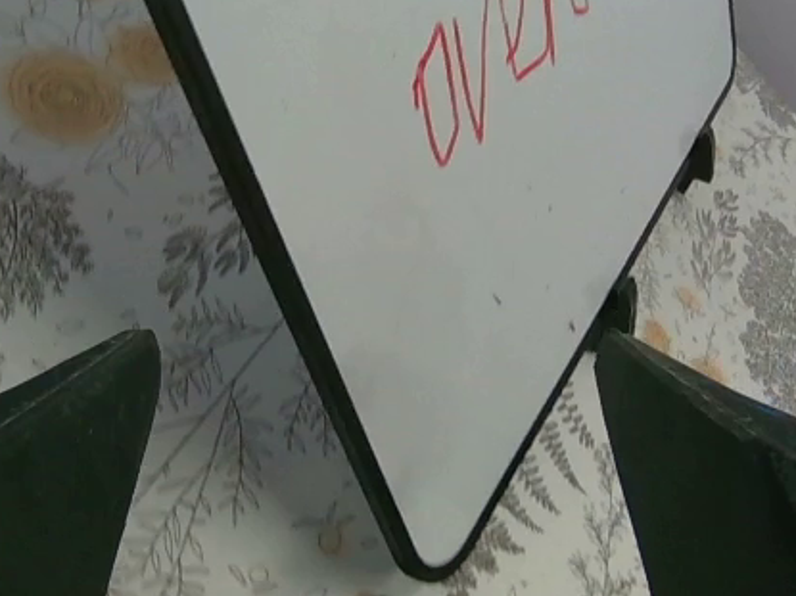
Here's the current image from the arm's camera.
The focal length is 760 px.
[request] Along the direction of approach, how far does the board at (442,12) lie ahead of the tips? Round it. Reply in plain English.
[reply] Depth-wise, along the approach, the board lies in front of the fingers by 0.11 meters.
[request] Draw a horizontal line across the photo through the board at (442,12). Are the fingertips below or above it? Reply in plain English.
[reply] In the photo, the fingertips are below the board at (442,12).
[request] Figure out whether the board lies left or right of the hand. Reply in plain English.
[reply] With the gripper as reference, the board sits to the right.
